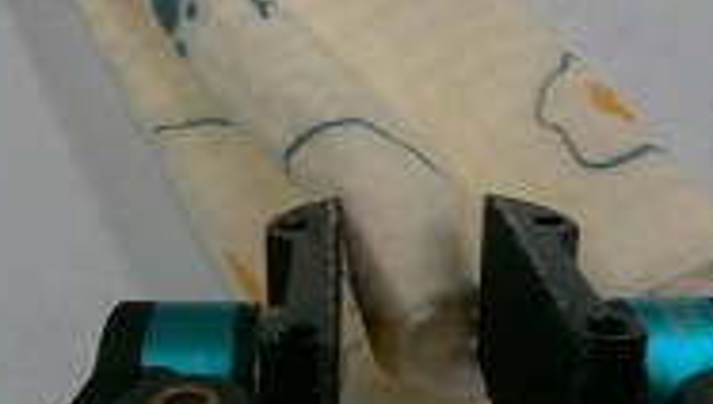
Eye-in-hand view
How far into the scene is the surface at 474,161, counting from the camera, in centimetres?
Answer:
13.2
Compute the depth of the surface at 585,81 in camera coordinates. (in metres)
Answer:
0.133
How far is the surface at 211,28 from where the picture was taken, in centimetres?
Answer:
16.0
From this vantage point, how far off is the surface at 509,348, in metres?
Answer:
0.089
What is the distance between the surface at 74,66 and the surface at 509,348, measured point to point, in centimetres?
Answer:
14.2
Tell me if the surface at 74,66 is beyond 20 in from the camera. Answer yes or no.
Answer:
no
